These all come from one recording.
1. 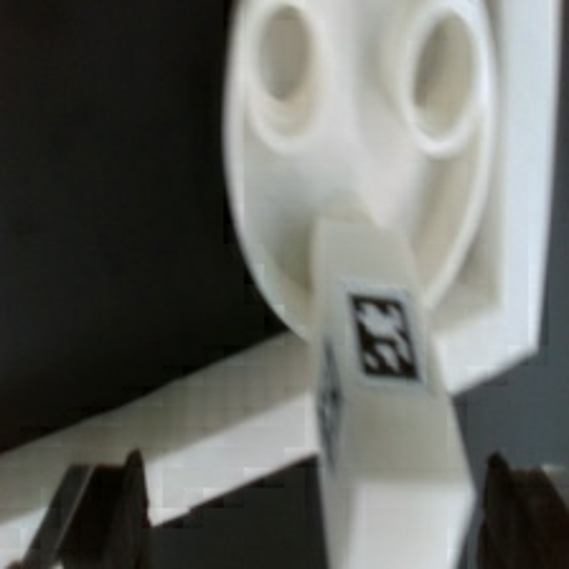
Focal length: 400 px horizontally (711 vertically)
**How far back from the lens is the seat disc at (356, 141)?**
0.171 m

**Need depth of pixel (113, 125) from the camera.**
0.164 m

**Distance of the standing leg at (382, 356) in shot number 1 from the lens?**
0.133 m

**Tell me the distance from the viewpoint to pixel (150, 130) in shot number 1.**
0.166 m

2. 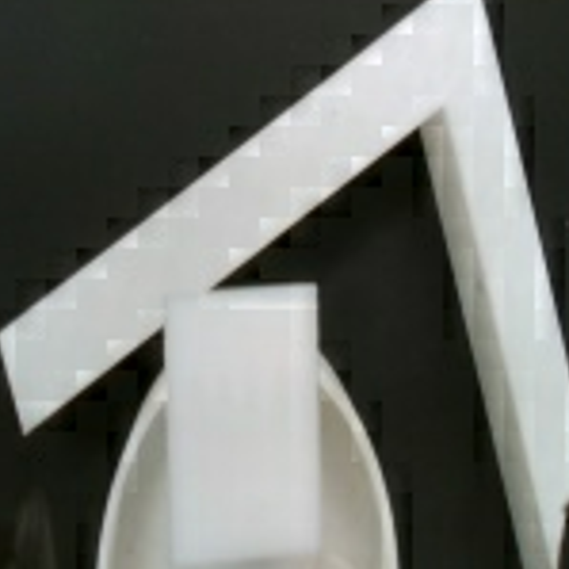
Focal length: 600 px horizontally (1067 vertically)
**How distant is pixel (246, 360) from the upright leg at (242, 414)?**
0.007 m

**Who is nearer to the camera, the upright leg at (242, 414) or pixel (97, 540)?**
the upright leg at (242, 414)

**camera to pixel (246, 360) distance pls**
0.140 m

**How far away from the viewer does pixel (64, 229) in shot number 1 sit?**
0.173 m

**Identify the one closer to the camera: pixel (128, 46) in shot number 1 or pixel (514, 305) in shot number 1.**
pixel (128, 46) in shot number 1

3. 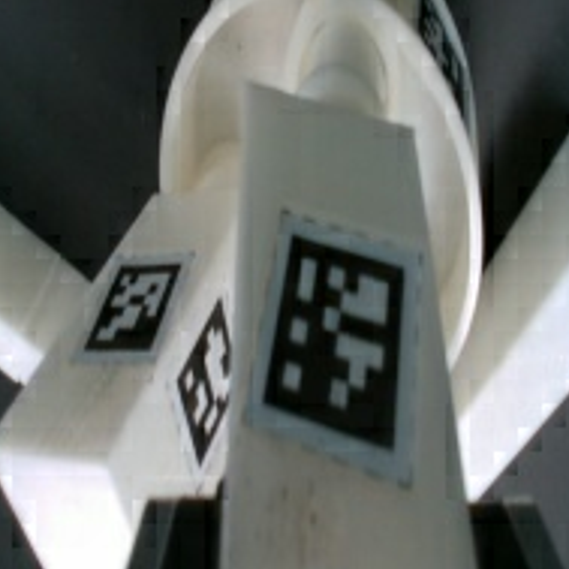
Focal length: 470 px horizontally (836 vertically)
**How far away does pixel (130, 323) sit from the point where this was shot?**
0.129 m

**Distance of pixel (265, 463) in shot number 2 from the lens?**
0.142 m

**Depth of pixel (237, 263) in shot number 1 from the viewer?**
0.188 m

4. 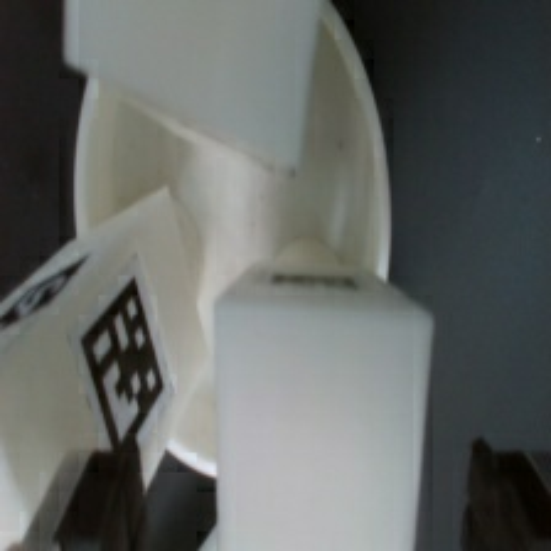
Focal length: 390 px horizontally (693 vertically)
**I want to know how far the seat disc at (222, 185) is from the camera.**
0.150 m

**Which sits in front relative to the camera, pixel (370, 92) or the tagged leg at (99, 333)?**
the tagged leg at (99, 333)

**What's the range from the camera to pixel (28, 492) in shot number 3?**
0.119 m

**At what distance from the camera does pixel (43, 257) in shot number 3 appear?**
0.225 m

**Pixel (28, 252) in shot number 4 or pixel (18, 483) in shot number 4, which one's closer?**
pixel (18, 483) in shot number 4

